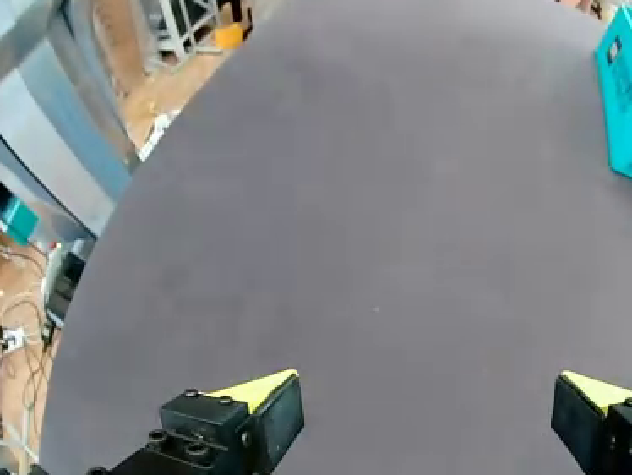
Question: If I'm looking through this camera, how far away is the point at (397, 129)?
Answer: The camera sees the point at (397, 129) at a depth of 17.1 inches.

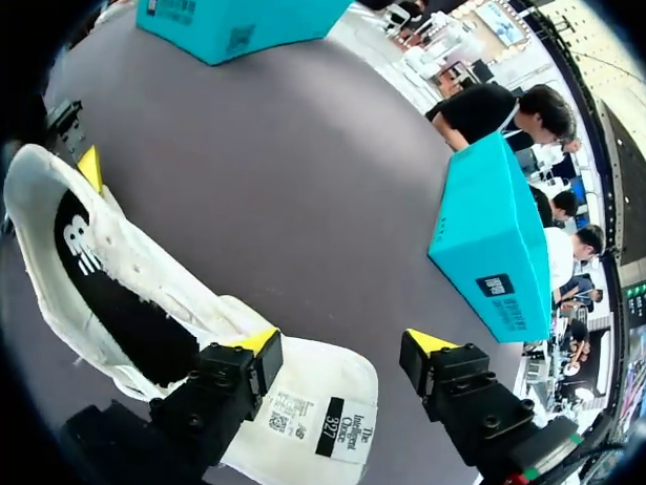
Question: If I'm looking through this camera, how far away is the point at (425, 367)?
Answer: The camera sees the point at (425, 367) at a depth of 3.0 inches.

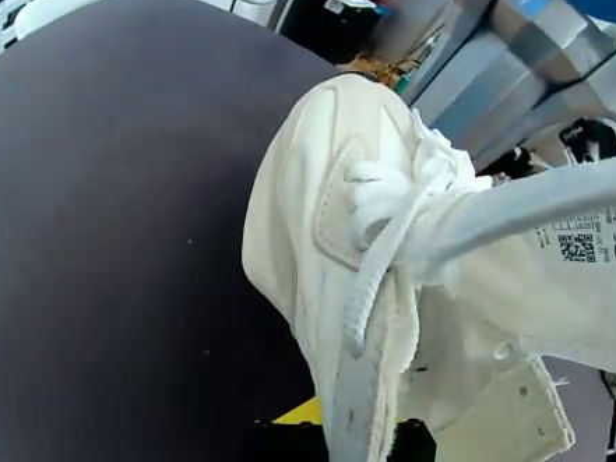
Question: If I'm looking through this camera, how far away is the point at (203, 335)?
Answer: The camera sees the point at (203, 335) at a depth of 7.6 inches.

